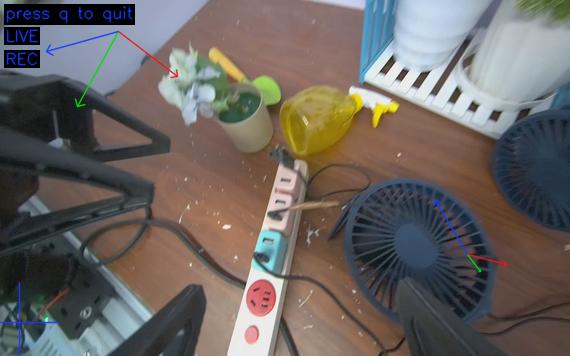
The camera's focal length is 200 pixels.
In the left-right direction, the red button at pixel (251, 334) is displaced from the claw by 5 centimetres left.
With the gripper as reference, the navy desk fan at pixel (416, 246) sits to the right.
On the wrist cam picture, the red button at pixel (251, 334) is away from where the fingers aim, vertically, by 16 centimetres down.
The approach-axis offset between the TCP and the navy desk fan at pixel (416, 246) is 7 centimetres.
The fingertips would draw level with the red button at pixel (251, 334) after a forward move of 6 centimetres.
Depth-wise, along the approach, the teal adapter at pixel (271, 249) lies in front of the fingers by 10 centimetres.
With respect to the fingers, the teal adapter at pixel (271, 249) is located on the left.
